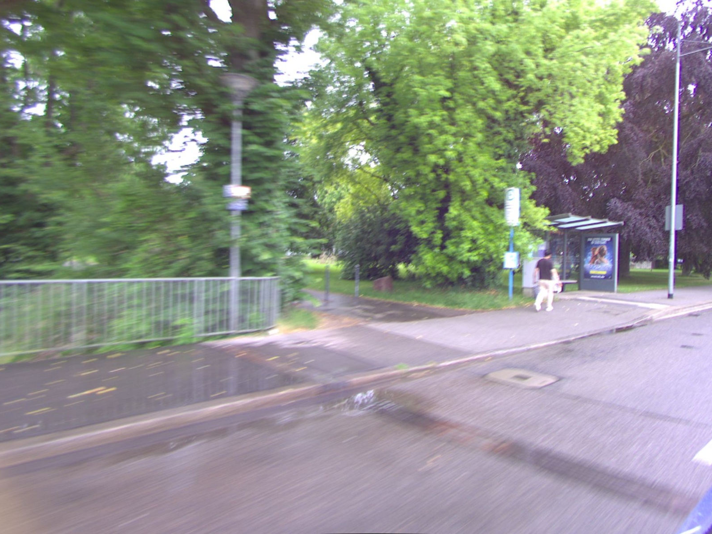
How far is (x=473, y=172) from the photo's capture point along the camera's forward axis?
12.1 metres

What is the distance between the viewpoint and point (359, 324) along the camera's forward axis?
9.30 metres

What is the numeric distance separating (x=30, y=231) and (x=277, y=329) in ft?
49.0

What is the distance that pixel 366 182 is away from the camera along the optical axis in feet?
95.2

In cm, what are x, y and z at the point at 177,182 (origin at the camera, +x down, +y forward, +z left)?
(-168, 926, 367)

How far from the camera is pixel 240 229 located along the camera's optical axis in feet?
27.0

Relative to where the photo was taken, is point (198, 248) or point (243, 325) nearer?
point (243, 325)

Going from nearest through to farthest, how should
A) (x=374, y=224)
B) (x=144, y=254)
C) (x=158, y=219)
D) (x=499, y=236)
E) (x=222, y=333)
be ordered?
(x=222, y=333) < (x=144, y=254) < (x=158, y=219) < (x=499, y=236) < (x=374, y=224)

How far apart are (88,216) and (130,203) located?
1084 millimetres

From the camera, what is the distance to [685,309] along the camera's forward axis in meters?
13.1

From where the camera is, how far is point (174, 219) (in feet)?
28.5

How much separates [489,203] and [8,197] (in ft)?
60.4

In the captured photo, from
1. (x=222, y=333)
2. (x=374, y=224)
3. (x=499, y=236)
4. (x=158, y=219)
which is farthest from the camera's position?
(x=374, y=224)

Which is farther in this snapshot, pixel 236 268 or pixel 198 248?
pixel 198 248

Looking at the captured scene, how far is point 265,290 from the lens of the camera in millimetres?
7944

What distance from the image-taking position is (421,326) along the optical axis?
9208 millimetres

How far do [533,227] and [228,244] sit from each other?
11.6 metres

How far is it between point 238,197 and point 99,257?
328 cm

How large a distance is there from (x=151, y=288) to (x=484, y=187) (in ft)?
30.9

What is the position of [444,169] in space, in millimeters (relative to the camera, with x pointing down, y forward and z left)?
(-3190, 14929, -3035)

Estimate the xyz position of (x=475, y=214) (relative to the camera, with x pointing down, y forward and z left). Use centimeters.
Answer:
(-158, 1357, -373)

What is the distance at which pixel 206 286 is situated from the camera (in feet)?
27.2

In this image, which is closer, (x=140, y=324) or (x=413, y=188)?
(x=140, y=324)
